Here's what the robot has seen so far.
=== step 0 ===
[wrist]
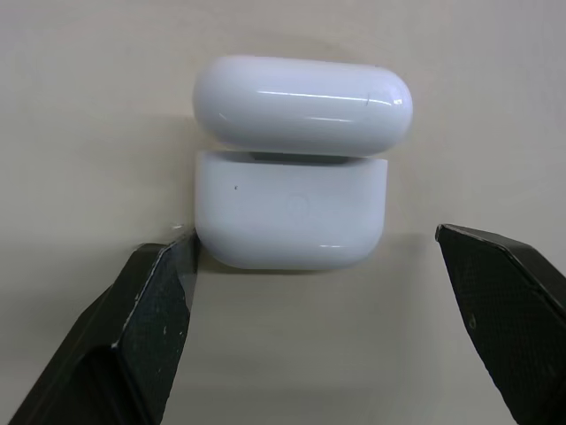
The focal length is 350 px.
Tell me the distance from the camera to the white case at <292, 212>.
Approximately 8.3 cm.
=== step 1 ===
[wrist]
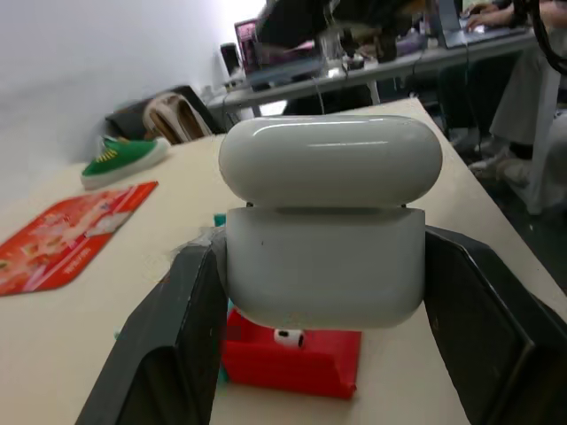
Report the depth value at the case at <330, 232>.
Approximately 8.5 cm.
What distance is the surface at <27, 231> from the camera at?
Approximately 53.0 cm.
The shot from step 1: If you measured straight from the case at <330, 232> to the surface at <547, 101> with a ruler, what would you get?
Approximately 154.7 cm.
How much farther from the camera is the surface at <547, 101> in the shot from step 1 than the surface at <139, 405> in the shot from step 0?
117.5 cm.
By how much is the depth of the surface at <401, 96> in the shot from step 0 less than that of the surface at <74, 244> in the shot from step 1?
36.8 cm.
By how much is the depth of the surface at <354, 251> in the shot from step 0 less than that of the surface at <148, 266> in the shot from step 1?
27.3 cm.
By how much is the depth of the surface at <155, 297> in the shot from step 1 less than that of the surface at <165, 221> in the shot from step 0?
3.3 cm.
